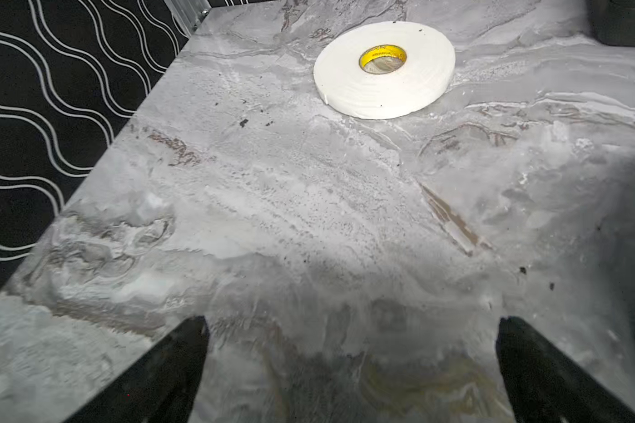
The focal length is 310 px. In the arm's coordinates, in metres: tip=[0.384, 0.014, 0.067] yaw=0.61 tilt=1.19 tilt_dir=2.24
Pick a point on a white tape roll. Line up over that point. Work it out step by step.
White tape roll: pixel (383, 68)
Where the gripper would land: (373, 373)
Error right in the picture ≈ 0.019 m
Error up in the picture ≈ 0.219 m
Picture right, in the arm's axes = (cos(yaw), sin(yaw)) = (cos(0.61), sin(0.61)) = (0.820, 0.573)
Picture up, in the arm's axes = (-sin(yaw), cos(yaw)) = (-0.573, 0.820)
Move = error right × picture right + error up × picture up = 0.019 × (0.820, 0.573) + 0.219 × (-0.573, 0.820) = (-0.110, 0.190) m
New position = tip + move = (0.384, 0.014) + (-0.110, 0.190) = (0.274, 0.204) m
Distance to move = √((-0.110)² + 0.190²) = 0.220 m
Lined up already (within 0.02 m)? 0.220 ≥ 0.02, so no
